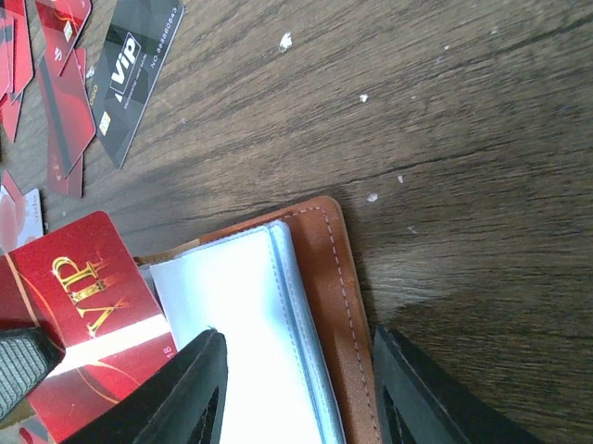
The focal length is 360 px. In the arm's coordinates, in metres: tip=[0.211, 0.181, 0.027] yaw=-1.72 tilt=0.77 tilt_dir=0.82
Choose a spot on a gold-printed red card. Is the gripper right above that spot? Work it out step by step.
Gold-printed red card: pixel (87, 295)
Going straight down, the gripper lands at: (312, 346)
Offset right in the image ≈ -0.071 m
Offset up in the image ≈ 0.009 m
Image right, in the arm's axes = (cos(yaw), sin(yaw)) = (cos(-1.72), sin(-1.72)) = (-0.149, -0.989)
Image up, in the arm's axes = (-sin(yaw), cos(yaw)) = (0.989, -0.149)
Move = offset right × image right + offset up × image up = -0.071 × (-0.149, -0.989) + 0.009 × (0.989, -0.149) = (0.019, 0.069) m
New position = tip + move = (0.211, 0.181) + (0.019, 0.069) = (0.230, 0.250) m
Distance to move = √(0.019² + 0.069²) = 0.072 m
Lined up (within 0.02 m)? 0.072 ≥ 0.02, so no
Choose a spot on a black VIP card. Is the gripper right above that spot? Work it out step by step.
Black VIP card: pixel (143, 28)
Going straight down, the gripper lands at: (312, 346)
Offset right in the image ≈ -0.101 m
Offset up in the image ≈ 0.121 m
Image right, in the arm's axes = (cos(yaw), sin(yaw)) = (cos(-1.72), sin(-1.72)) = (-0.149, -0.989)
Image up, in the arm's axes = (-sin(yaw), cos(yaw)) = (0.989, -0.149)
Move = offset right × image right + offset up × image up = -0.101 × (-0.149, -0.989) + 0.121 × (0.989, -0.149) = (0.135, 0.082) m
New position = tip + move = (0.211, 0.181) + (0.135, 0.082) = (0.346, 0.263) m
Distance to move = √(0.135² + 0.082²) = 0.158 m
Lined up (within 0.02 m)? 0.158 ≥ 0.02, so no
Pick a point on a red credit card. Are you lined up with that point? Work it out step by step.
Red credit card: pixel (62, 18)
Going straight down, the gripper lands at: (312, 346)
Offset right in the image ≈ -0.189 m
Offset up in the image ≈ 0.154 m
Image right, in the arm's axes = (cos(yaw), sin(yaw)) = (cos(-1.72), sin(-1.72)) = (-0.149, -0.989)
Image up, in the arm's axes = (-sin(yaw), cos(yaw)) = (0.989, -0.149)
Move = offset right × image right + offset up × image up = -0.189 × (-0.149, -0.989) + 0.154 × (0.989, -0.149) = (0.180, 0.164) m
New position = tip + move = (0.211, 0.181) + (0.180, 0.164) = (0.391, 0.345) m
Distance to move = √(0.180² + 0.164²) = 0.244 m
Lined up (within 0.02 m)? 0.244 ≥ 0.02, so no
